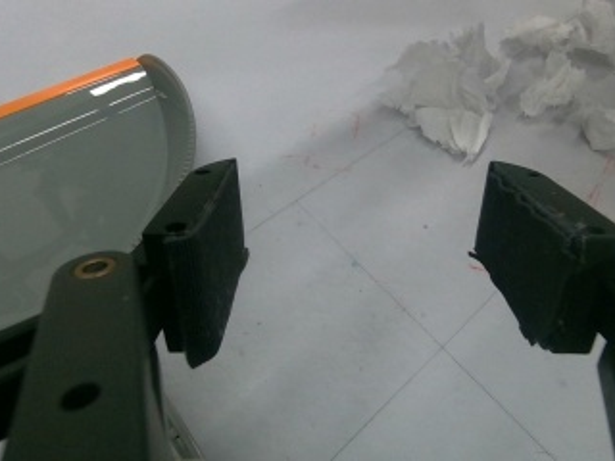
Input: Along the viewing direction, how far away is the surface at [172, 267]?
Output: 7.8 centimeters
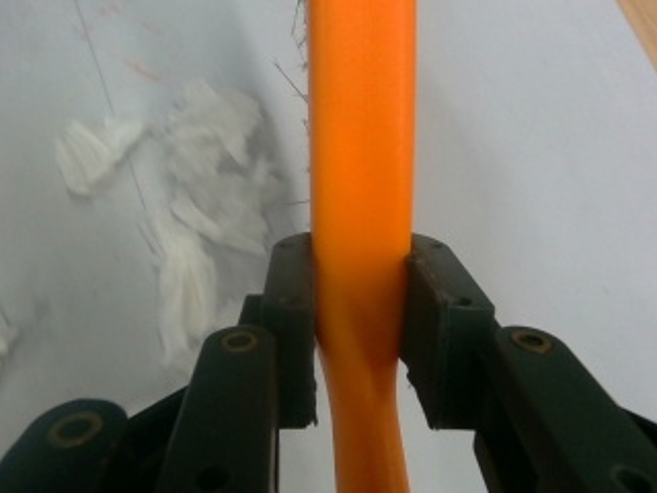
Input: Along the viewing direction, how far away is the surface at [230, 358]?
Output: 6.7 centimeters
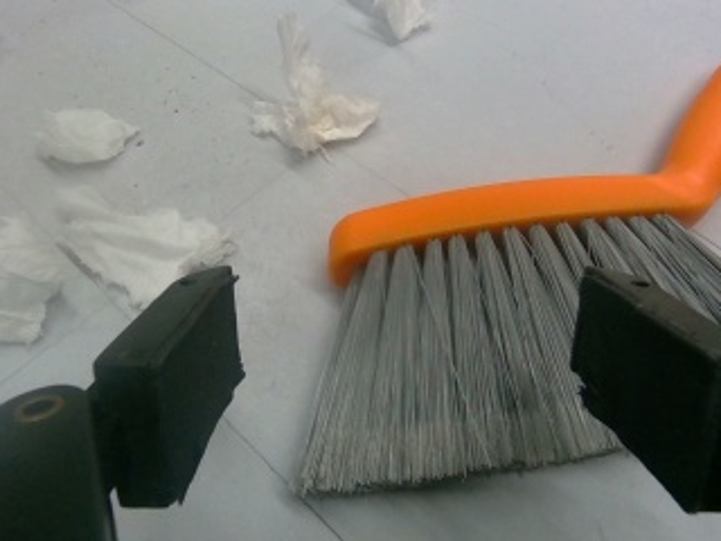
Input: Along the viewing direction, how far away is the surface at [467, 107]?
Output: 19.6 centimeters
